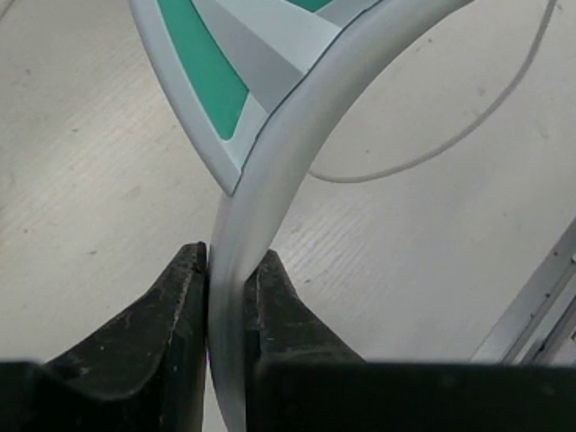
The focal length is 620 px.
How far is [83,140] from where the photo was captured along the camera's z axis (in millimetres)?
315

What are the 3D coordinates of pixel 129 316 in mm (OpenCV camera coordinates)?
(-25, 16, 97)

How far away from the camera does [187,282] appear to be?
115 millimetres

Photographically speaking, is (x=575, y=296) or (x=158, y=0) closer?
(x=158, y=0)

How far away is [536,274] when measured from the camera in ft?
1.334

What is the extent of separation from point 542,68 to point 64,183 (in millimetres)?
327

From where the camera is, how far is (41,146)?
30.7 cm

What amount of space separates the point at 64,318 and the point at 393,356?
18.5 centimetres

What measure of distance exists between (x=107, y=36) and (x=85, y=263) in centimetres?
12.3

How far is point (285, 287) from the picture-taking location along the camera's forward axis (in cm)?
11.4

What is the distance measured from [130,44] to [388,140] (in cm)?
16.3

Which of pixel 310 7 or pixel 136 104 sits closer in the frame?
pixel 310 7

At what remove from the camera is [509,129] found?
41.4 centimetres

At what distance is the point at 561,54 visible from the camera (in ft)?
1.439

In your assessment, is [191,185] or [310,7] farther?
[191,185]

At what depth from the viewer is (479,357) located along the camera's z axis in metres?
0.384

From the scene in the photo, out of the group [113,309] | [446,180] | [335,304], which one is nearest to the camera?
[113,309]

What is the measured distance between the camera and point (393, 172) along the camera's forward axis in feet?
1.240

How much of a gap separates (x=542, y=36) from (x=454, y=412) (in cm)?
45.4

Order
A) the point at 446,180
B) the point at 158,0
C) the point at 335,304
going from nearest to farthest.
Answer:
the point at 158,0 → the point at 335,304 → the point at 446,180

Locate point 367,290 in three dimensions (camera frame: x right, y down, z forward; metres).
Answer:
(0.045, 0.043, 0.362)

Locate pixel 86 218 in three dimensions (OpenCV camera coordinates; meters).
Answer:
(-0.103, 0.001, 0.311)
